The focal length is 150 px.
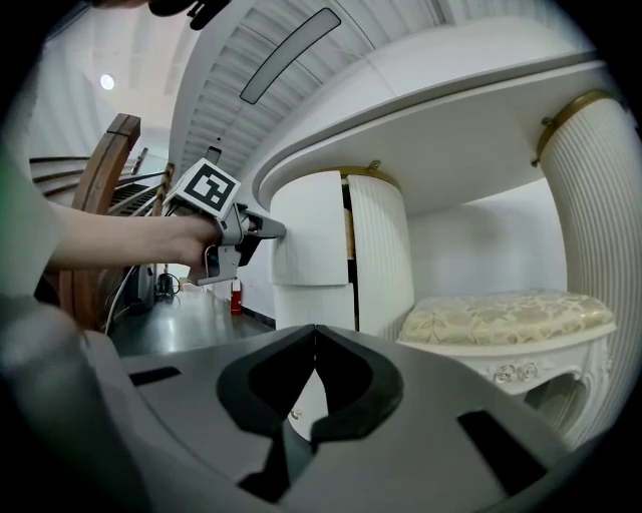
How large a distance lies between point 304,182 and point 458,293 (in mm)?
662

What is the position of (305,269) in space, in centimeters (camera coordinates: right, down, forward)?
(-2.6, 3.0, 27.3)

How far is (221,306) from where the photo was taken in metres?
2.12

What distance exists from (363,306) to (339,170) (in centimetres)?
28.4

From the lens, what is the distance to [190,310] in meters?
1.75

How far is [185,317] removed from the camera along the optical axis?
1.41m

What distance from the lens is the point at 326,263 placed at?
0.862ft

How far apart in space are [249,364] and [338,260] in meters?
0.22

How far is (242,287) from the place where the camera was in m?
1.82

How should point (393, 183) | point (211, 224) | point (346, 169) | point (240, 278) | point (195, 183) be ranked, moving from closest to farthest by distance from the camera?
point (195, 183) < point (211, 224) < point (346, 169) < point (393, 183) < point (240, 278)

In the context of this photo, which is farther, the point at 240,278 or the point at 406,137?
the point at 240,278

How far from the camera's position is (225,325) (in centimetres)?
132.7

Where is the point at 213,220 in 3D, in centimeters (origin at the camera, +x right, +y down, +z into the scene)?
(-13.7, -4.1, 17.0)

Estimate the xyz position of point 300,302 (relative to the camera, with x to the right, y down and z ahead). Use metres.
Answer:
(-0.035, 0.091, 0.270)

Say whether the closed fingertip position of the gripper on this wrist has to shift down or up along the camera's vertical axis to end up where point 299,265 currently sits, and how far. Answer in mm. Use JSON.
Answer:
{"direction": "up", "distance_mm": 30}

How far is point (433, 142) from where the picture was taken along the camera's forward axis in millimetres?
212

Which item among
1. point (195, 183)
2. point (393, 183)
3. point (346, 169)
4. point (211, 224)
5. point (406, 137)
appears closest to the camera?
point (195, 183)

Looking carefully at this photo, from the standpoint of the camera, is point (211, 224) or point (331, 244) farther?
point (331, 244)

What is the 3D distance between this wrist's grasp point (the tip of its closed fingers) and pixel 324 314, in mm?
155

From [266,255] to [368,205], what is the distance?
133.3 centimetres

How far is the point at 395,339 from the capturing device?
27.1 cm

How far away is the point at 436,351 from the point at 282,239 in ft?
1.06

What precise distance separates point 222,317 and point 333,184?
6.502ft

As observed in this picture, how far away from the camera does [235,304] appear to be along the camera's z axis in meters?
1.70

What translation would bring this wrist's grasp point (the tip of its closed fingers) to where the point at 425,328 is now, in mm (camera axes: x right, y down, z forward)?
(155, 52, 66)

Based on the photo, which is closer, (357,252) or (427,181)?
(357,252)

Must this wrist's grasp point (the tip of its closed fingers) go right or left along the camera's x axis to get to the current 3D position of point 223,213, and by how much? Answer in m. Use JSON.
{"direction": "left", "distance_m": 0.112}
